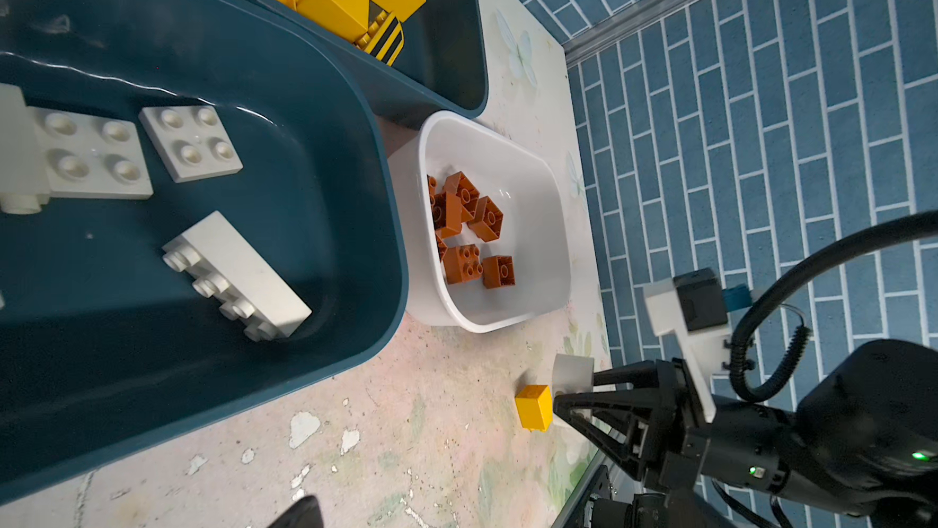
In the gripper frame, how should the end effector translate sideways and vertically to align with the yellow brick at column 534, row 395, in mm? right 50 mm / down 194 mm
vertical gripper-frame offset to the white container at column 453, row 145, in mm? up 60 mm
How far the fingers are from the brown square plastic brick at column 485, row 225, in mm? about 300 mm
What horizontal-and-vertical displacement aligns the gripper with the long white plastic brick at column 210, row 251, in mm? left 132 mm / up 32 mm
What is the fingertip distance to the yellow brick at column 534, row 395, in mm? about 333 mm
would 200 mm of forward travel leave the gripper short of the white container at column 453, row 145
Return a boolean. true
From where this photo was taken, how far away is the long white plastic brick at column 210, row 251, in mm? about 167 mm
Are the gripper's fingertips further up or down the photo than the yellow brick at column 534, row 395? down
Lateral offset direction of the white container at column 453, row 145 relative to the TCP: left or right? left
